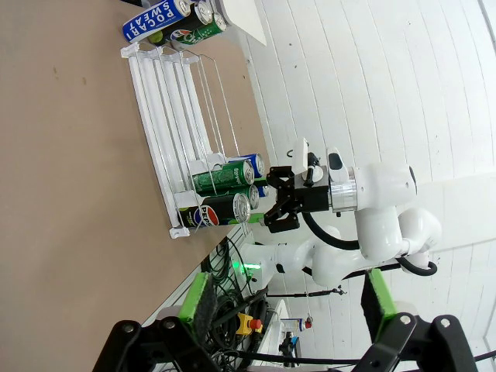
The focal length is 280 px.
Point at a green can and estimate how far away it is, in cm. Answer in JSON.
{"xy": [235, 174], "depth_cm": 54.3}
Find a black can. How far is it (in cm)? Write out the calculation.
Position in the image: (218, 211)
Edges: (180, 215), (249, 207)
Size in pixels = √((249 - 180)² + (215 - 207)²) = 69 px
Actual size ≈ 13.4 cm
Depth = focal length × actual size / size in pixels = 280 × 13.4 / 69 = 54.4 cm
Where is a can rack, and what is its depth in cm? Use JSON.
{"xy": [169, 94], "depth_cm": 56.6}
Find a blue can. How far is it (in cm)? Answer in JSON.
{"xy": [167, 12], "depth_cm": 40.9}
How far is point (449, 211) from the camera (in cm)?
173.0
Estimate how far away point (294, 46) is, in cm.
181.2
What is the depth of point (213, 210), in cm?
49.8
